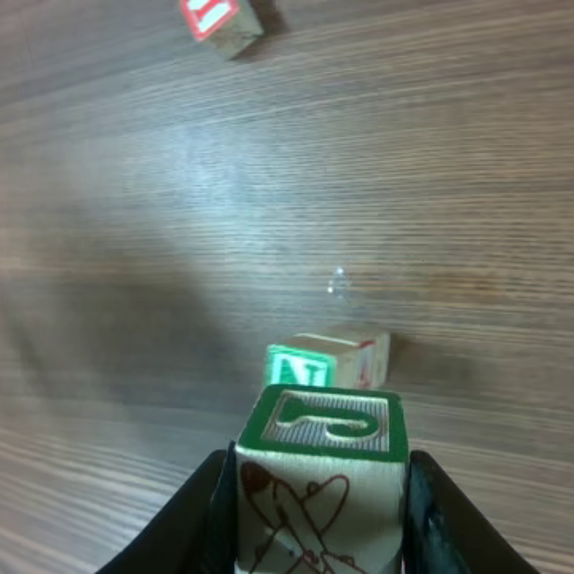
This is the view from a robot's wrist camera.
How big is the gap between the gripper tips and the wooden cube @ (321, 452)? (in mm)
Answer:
11 millimetres
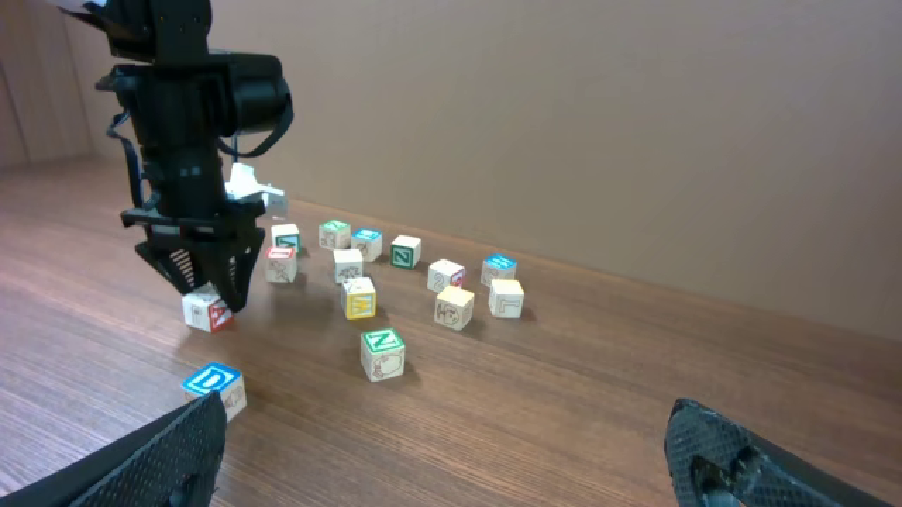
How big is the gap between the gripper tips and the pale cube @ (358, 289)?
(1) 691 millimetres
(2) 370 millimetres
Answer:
2
